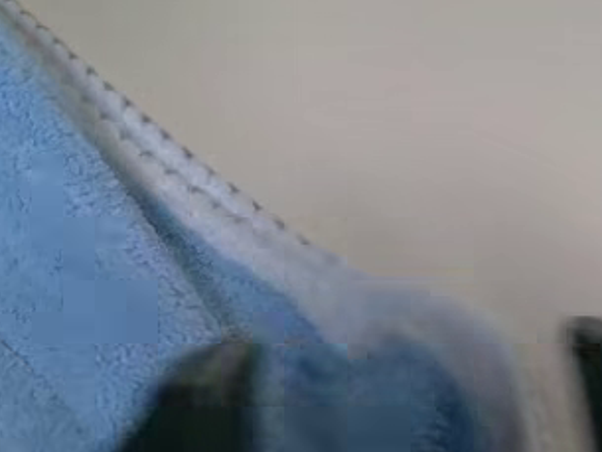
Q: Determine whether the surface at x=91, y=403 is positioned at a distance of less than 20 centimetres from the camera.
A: yes
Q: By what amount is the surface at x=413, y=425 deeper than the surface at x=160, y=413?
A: around 2.9 centimetres
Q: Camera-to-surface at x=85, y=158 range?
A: around 12.8 centimetres
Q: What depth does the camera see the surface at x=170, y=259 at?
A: around 12.3 centimetres
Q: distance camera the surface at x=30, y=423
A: around 10.8 centimetres
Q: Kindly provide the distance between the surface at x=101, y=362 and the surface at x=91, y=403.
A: around 0.6 centimetres
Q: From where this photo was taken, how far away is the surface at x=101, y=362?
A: around 11.4 centimetres
